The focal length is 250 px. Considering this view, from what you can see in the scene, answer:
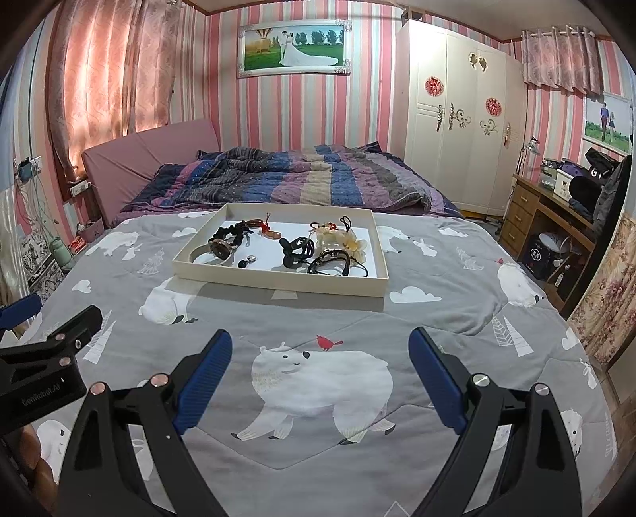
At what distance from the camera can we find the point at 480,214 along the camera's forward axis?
248.9 centimetres

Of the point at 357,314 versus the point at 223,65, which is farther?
the point at 223,65

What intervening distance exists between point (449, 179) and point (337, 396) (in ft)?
8.96

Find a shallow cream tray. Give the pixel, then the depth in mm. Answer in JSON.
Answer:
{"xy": [278, 283], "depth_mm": 337}

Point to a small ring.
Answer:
(251,259)

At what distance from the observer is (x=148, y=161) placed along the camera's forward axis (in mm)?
1511

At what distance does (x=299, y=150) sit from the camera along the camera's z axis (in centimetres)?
265.8

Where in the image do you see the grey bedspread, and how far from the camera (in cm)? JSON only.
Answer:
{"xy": [318, 318], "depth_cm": 30.4}

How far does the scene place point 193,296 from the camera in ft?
1.06

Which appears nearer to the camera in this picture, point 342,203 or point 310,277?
point 310,277

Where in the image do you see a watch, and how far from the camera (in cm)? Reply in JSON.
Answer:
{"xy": [220, 249], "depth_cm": 38.1}

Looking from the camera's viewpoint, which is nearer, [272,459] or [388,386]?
[272,459]

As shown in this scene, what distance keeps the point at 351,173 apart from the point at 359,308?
1.50 metres

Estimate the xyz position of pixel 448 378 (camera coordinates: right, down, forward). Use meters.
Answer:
(0.047, 0.043, 0.073)

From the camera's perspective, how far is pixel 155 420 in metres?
0.05

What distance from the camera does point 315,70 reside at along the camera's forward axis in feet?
7.24

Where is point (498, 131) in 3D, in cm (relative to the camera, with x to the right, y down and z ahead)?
(201.6, -145.2, 190.8)

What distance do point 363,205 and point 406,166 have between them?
1.16 meters

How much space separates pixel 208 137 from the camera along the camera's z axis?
247.9 centimetres

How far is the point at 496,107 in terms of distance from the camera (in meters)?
1.76

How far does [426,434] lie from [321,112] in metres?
3.04
